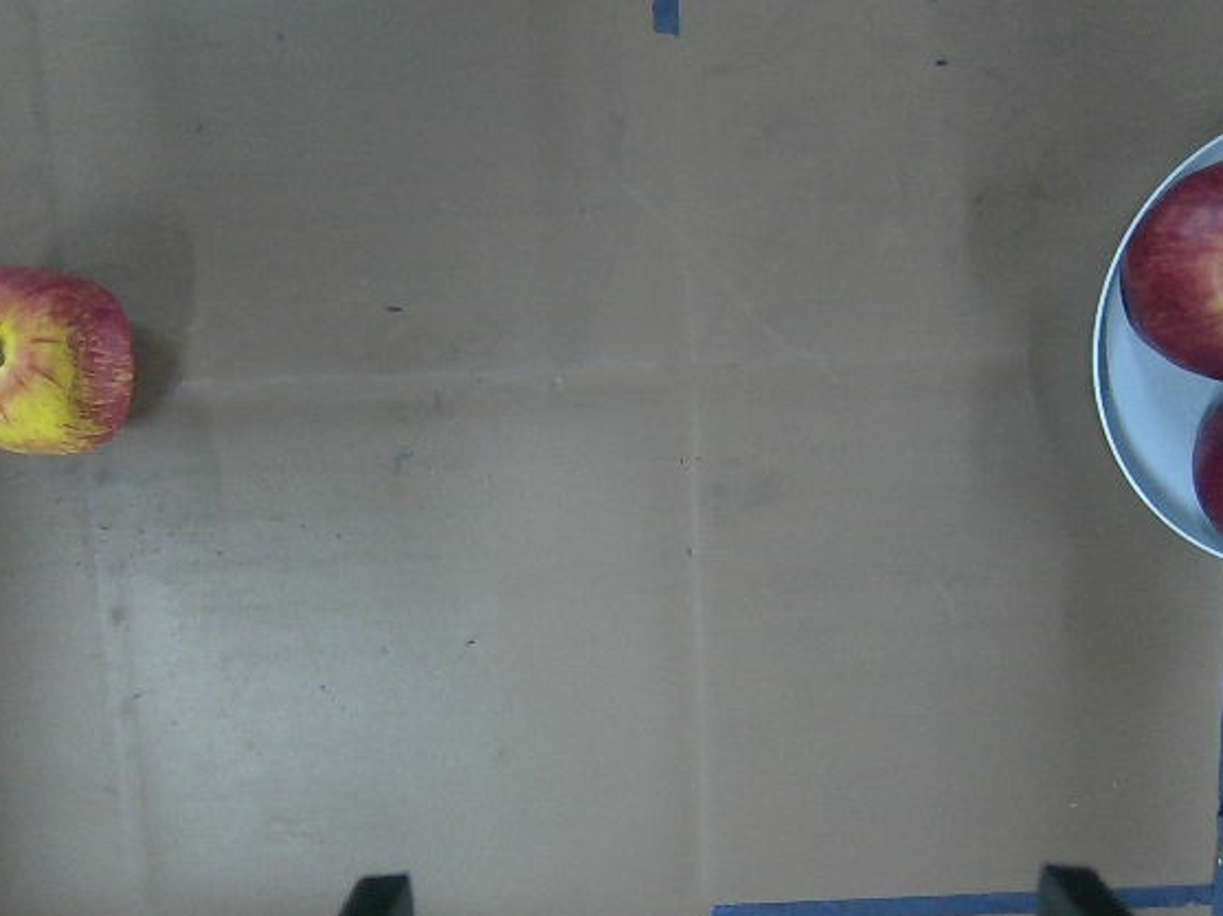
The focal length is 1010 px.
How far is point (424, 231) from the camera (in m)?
0.407
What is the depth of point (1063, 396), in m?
0.418
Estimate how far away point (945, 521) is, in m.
0.425
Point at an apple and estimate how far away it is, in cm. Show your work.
Pixel: (31, 359)
Opposite edges: (36, 271), (36, 453)
Size in the image = 453 − 271 = 182 px
Physical size ≈ 6.5 cm
Depth = focal length × physical size / size in the image = 1010 × 6.5 / 182 = 36.1 cm
